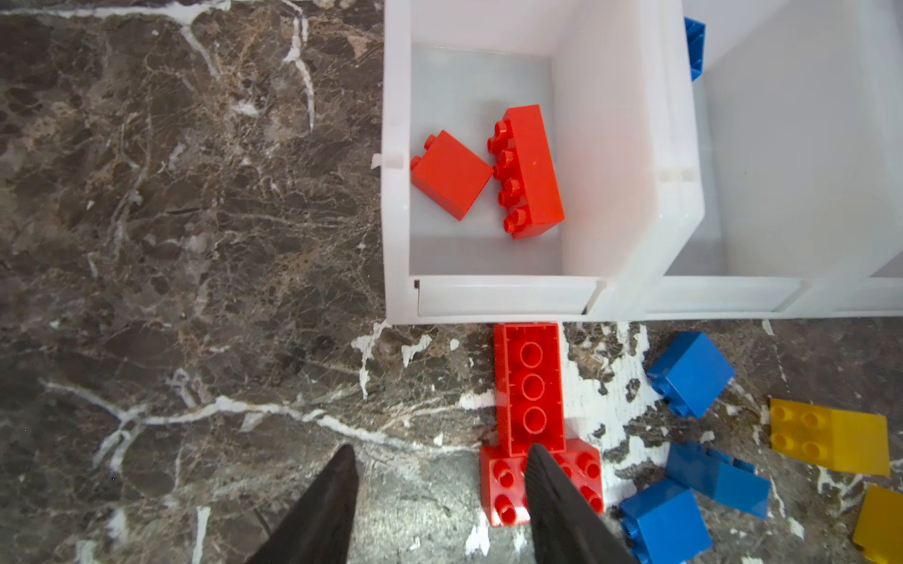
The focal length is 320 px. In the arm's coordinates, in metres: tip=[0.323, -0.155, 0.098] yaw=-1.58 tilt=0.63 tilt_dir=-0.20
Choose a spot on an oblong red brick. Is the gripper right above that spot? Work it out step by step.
Oblong red brick: pixel (528, 170)
Where the gripper would land: (415, 401)
Gap right in the image ≈ 0.058 m
Gap up in the image ≈ 0.119 m
Image right, in the arm's axes = (cos(yaw), sin(yaw)) = (cos(-1.58), sin(-1.58)) = (-0.009, -1.000)
Image up, in the arm's axes = (-sin(yaw), cos(yaw)) = (1.000, -0.009)
Move = gap right * image right + gap up * image up = 0.058 * (-0.009, -1.000) + 0.119 * (1.000, -0.009) = (0.118, -0.059) m
Goal = tip + move = (0.323, -0.155) + (0.118, -0.059) = (0.441, -0.214) m
Length of the move = sqrt(0.118^2 + (-0.059)^2) = 0.132 m
Lined up (within 0.02 m)? 0.132 >= 0.02, so no
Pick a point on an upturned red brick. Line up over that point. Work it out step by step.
Upturned red brick: pixel (530, 386)
Where the gripper would land: (415, 401)
Gap right in the image ≈ 0.062 m
Gap up in the image ≈ 0.010 m
Image right, in the arm's axes = (cos(yaw), sin(yaw)) = (cos(-1.58), sin(-1.58)) = (-0.009, -1.000)
Image up, in the arm's axes = (-sin(yaw), cos(yaw)) = (1.000, -0.009)
Move = gap right * image right + gap up * image up = 0.062 * (-0.009, -1.000) + 0.010 * (1.000, -0.009) = (0.009, -0.062) m
Goal = tip + move = (0.323, -0.155) + (0.009, -0.062) = (0.332, -0.217) m
Length of the move = sqrt(0.009^2 + (-0.062)^2) = 0.063 m
Lined up to begin with (within 0.02 m)? 0.063 >= 0.02, so no
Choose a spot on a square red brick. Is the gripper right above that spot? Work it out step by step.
Square red brick: pixel (449, 175)
Where the gripper would land: (415, 401)
Gap right in the image ≈ 0.017 m
Gap up in the image ≈ 0.121 m
Image right, in the arm's axes = (cos(yaw), sin(yaw)) = (cos(-1.58), sin(-1.58)) = (-0.009, -1.000)
Image up, in the arm's axes = (-sin(yaw), cos(yaw)) = (1.000, -0.009)
Move = gap right * image right + gap up * image up = 0.017 * (-0.009, -1.000) + 0.121 * (1.000, -0.009) = (0.121, -0.018) m
Goal = tip + move = (0.323, -0.155) + (0.121, -0.018) = (0.444, -0.173) m
Length of the move = sqrt(0.121^2 + (-0.018)^2) = 0.122 m
Lined up (within 0.02 m)? 0.122 >= 0.02, so no
